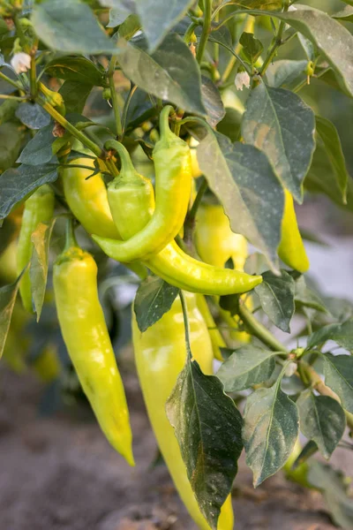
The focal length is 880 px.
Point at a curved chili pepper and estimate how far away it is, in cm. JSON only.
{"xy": [90, 344], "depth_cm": 53.9}
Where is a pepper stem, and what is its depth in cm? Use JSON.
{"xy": [70, 235], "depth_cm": 54.5}
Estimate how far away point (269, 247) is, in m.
0.405
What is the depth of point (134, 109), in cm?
55.9
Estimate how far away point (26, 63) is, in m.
0.435
